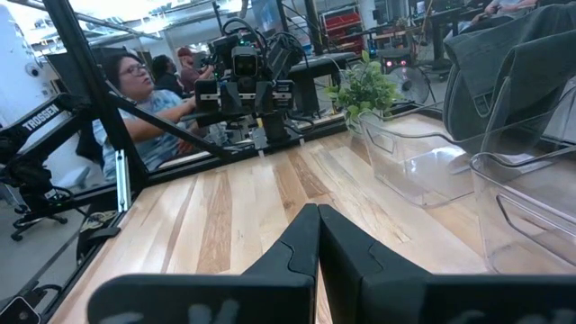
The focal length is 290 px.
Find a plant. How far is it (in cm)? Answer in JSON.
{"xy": [369, 94], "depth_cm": 63.0}
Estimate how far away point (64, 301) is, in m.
0.39
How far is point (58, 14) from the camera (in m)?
0.61
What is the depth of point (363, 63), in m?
0.66
